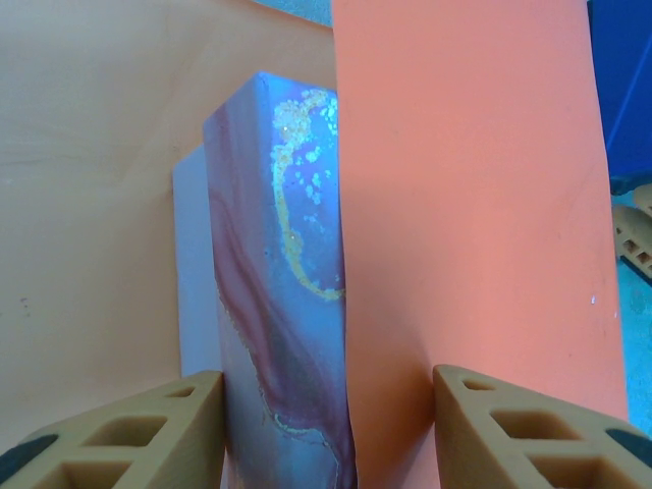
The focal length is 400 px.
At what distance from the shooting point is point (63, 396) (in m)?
0.109

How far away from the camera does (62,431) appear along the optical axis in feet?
0.216

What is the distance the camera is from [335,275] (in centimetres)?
7.8

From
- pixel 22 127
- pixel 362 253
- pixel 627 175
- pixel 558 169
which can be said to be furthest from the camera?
pixel 627 175

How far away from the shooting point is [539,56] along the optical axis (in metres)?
0.128

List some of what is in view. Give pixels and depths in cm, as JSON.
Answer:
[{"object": "gift box", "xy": [275, 255], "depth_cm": 7.3}, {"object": "paper", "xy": [458, 204], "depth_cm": 10.4}]

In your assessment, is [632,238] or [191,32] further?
[632,238]

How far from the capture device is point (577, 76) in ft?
0.466

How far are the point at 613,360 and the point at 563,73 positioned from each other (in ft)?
0.347

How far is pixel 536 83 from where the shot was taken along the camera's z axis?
0.127 m

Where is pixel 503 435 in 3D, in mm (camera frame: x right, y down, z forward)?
(28, 30, 62)

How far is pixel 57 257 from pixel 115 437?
0.061 m

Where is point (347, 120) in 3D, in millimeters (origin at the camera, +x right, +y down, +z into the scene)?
(6, -27, 86)

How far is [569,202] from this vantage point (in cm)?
13.7

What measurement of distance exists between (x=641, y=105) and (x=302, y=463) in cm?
34.1

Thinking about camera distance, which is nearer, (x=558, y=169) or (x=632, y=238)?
(x=558, y=169)

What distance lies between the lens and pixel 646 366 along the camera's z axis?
1.183 ft

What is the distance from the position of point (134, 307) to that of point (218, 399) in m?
0.052
